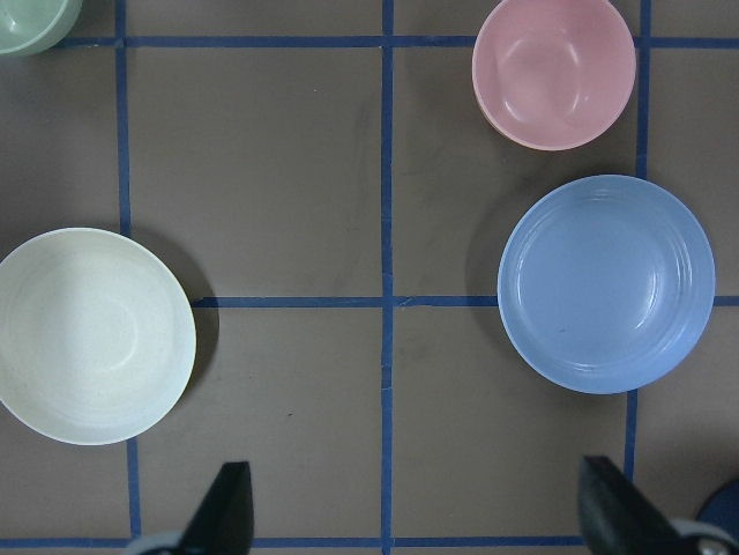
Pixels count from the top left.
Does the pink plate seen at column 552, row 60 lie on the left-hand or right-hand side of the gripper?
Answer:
right
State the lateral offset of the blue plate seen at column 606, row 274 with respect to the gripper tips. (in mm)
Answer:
209 mm right
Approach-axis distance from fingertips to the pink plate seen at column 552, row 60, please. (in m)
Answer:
approx. 0.354 m
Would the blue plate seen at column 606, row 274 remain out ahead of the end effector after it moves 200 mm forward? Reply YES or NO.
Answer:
YES
